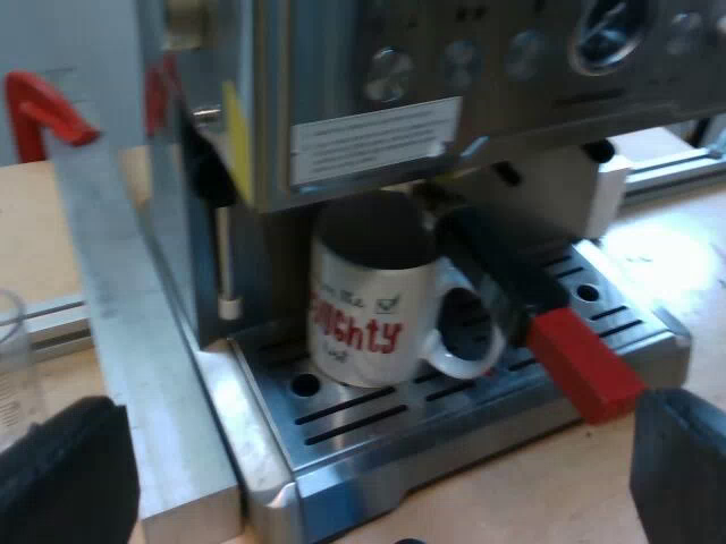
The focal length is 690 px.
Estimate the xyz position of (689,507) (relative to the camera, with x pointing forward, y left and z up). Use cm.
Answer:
(10.2, -4.6, -3.2)

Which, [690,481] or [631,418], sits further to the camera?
[631,418]

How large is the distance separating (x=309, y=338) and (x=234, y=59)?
0.217 meters

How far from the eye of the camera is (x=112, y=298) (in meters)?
0.471

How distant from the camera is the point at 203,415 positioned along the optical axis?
0.402 meters

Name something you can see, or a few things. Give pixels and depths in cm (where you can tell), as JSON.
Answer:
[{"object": "red-ended handle", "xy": [573, 363], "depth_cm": 25.8}, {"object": "clear measuring glass", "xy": [11, 363]}, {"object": "metal beam", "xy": [125, 374], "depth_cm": 42.1}, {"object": "drip tray", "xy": [454, 419], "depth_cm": 41.0}]

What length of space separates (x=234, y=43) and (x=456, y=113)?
8.9cm

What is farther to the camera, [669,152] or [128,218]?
[669,152]

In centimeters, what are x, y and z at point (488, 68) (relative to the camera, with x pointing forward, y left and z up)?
(26.7, -4.5, 8.5)

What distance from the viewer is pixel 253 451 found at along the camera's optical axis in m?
0.383

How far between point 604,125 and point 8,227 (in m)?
0.505

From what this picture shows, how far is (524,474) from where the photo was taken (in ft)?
1.476

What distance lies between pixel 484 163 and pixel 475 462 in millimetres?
230

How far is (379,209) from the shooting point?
40.2 centimetres

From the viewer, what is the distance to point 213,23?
10.32 inches

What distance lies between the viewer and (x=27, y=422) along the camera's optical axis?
397mm

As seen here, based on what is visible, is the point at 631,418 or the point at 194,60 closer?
the point at 194,60

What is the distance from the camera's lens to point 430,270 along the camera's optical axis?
1.201 feet
